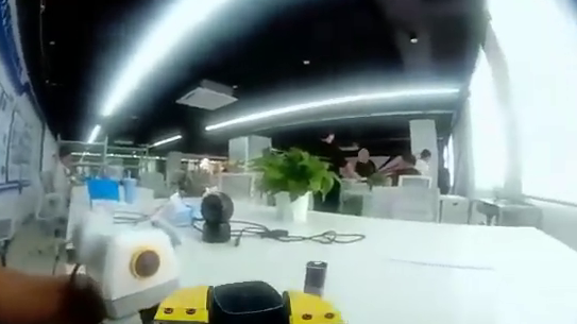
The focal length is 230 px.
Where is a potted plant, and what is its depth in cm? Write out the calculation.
Pixel: (293, 174)
Endpoints: (272, 195), (326, 162)
Size in pixels = sqrt((326 - 272)^2 + (195 - 162)^2) = 63 px
True size: about 26.7 cm
Depth = focal length * true size / size in pixels = 230 * 26.7 / 63 = 97.5 cm
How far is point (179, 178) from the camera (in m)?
5.363
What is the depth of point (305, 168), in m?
0.894
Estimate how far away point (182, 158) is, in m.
5.365
